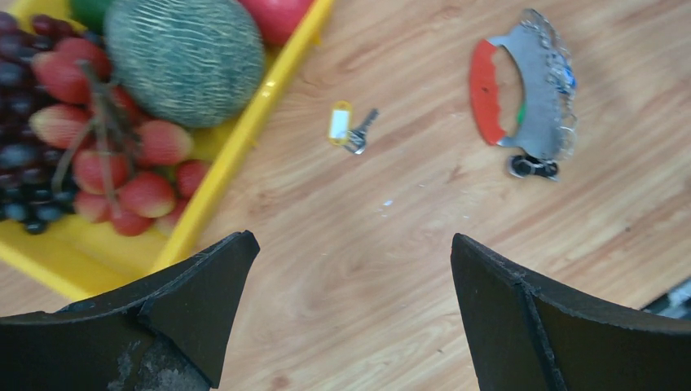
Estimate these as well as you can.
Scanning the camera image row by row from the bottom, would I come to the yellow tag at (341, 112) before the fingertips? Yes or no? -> No.
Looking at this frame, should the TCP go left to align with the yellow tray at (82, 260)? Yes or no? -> Yes.
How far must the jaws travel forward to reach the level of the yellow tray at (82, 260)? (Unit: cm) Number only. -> 7.7
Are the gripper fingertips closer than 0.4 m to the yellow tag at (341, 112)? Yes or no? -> Yes.
